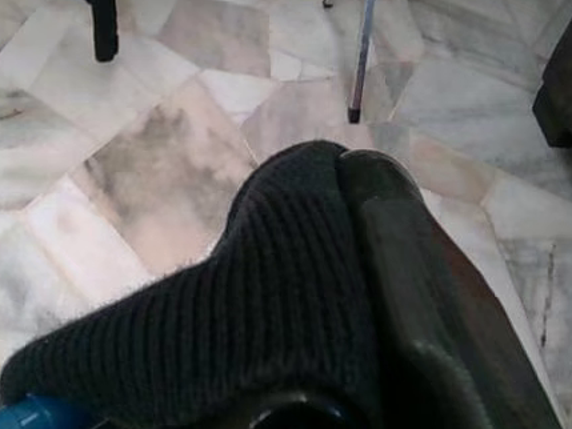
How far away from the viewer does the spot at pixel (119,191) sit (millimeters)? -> Around 989 mm
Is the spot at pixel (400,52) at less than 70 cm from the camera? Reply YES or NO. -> NO
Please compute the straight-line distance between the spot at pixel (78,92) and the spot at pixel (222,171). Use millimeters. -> Around 358 mm
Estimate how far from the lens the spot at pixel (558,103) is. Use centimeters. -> Around 118.2 cm
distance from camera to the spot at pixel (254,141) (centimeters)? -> Around 109.4 cm
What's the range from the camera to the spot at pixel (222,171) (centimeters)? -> Around 104.7 cm
